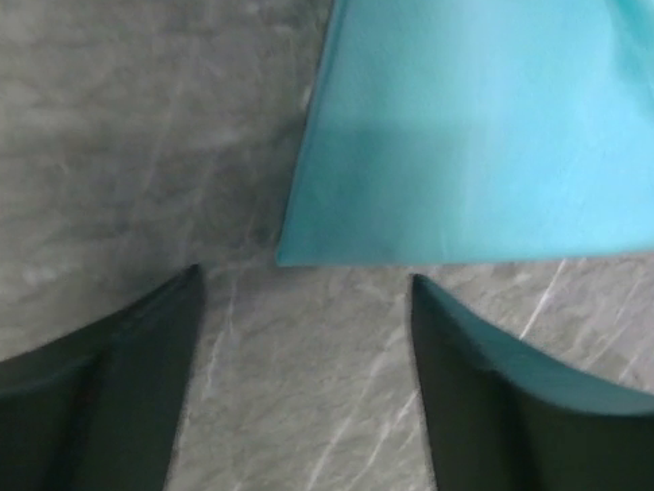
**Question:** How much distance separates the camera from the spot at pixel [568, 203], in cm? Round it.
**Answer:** I'd say 19 centimetres.

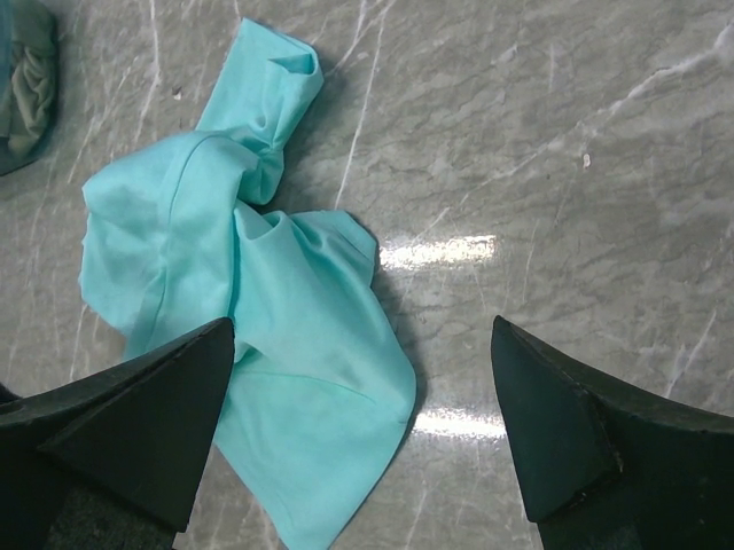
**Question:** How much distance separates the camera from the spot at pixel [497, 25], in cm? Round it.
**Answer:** I'd say 28 centimetres.

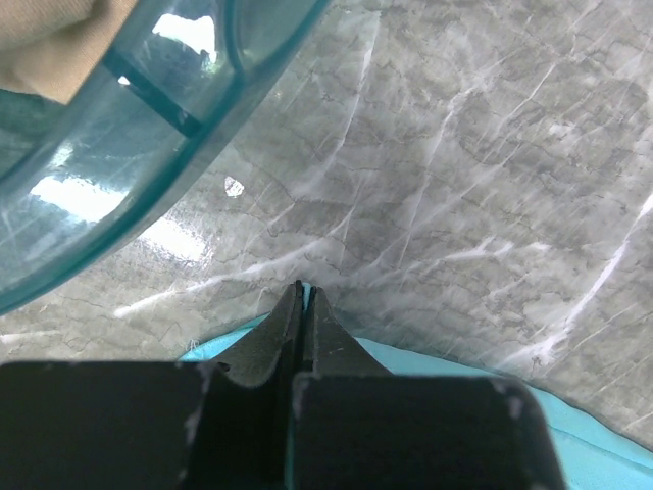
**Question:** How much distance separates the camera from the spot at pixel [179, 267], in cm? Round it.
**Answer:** I'd say 15 centimetres.

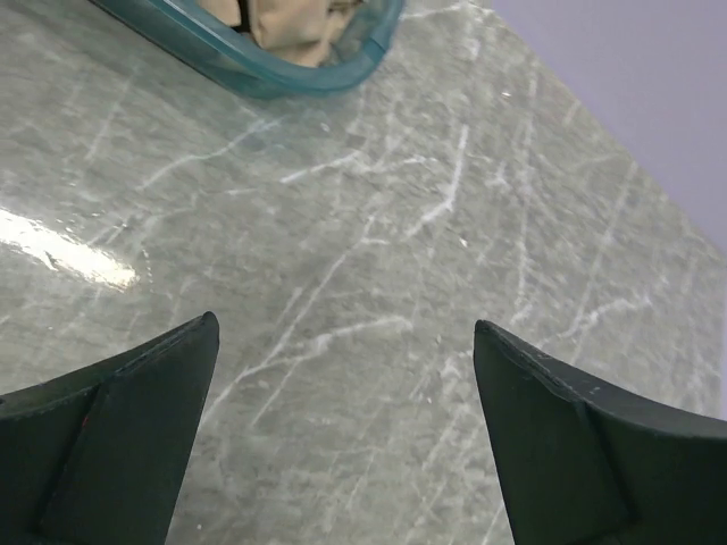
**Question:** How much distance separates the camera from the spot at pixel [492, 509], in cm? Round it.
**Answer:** I'd say 42 centimetres.

